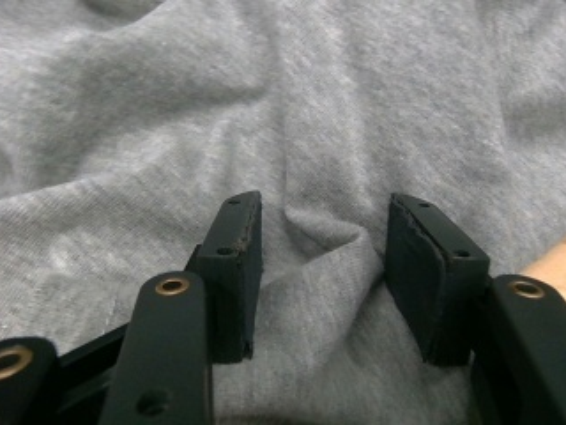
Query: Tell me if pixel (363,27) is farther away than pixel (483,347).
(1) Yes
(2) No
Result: (1)
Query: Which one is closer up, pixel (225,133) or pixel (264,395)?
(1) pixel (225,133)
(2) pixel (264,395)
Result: (2)
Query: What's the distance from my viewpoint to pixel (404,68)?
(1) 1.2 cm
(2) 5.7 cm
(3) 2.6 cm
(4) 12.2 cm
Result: (4)
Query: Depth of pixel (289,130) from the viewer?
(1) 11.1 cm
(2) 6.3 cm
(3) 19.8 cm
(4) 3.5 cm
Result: (1)
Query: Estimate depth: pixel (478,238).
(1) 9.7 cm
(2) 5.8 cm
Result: (1)
